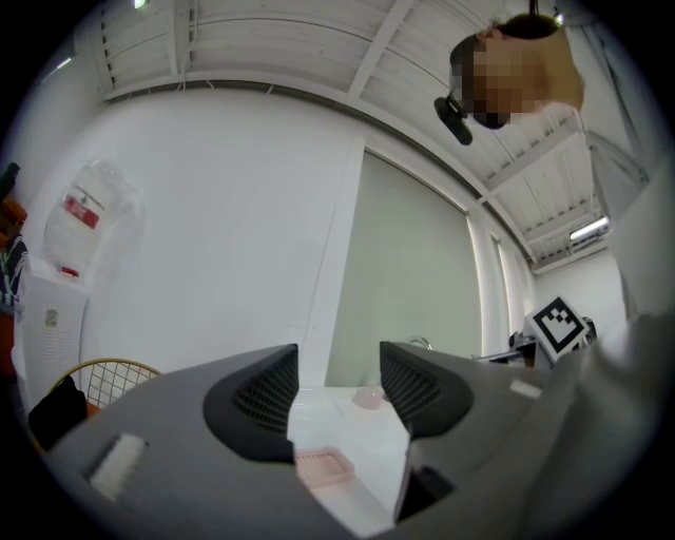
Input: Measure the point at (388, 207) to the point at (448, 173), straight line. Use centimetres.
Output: Just about 116.7 cm.
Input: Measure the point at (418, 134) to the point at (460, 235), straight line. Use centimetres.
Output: Just about 111.5 cm.
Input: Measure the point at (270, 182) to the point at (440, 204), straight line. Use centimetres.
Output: Just about 168.0 cm.
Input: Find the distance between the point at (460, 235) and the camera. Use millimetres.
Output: It's roughly 1448 mm from the lens.
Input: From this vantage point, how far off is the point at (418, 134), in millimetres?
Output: Close to 1150 mm.
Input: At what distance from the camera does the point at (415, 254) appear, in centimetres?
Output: Roughly 105.6 cm.
